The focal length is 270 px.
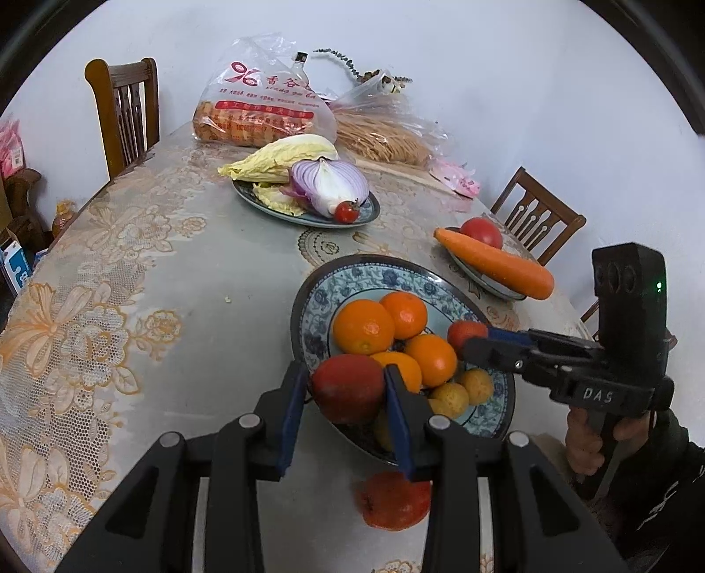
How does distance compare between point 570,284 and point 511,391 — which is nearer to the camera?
point 511,391

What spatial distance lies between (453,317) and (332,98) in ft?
2.193

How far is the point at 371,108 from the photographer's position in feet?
1.731

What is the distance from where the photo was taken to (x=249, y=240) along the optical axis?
222mm

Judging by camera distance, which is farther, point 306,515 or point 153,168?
point 153,168

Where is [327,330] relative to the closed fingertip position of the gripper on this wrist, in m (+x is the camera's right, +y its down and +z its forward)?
(-0.008, -0.016, 0.041)

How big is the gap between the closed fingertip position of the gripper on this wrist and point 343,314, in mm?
35

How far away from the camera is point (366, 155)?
50.7 centimetres

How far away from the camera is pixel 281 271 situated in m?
0.208

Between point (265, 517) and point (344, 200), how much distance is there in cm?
24.8

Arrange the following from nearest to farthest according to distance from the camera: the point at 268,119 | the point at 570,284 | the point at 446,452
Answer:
the point at 446,452 → the point at 268,119 → the point at 570,284

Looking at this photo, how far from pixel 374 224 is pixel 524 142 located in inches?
59.26

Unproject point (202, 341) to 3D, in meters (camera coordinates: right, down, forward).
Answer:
(-0.082, 0.024, 0.145)

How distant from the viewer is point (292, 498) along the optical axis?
4.02 inches

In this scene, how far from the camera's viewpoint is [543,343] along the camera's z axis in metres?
0.169

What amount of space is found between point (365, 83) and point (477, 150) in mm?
947

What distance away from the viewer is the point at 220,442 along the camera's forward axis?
0.065 m

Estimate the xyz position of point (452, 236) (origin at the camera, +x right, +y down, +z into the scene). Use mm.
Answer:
(123, -71, 273)

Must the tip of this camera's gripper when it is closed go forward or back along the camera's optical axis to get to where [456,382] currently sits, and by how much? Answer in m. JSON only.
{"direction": "forward", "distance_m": 0.030}

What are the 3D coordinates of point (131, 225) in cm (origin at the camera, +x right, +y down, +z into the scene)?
(-19.3, -7.0, 18.7)

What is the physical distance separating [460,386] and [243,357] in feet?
0.429

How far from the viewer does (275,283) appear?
0.647 feet

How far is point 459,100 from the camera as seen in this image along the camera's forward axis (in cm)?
90.0

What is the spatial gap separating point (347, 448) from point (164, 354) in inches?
4.54

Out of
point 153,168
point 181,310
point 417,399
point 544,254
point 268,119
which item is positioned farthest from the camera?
point 544,254

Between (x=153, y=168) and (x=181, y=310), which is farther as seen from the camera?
(x=153, y=168)

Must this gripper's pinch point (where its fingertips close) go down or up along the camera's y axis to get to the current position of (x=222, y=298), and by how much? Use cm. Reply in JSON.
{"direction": "up", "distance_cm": 3.7}
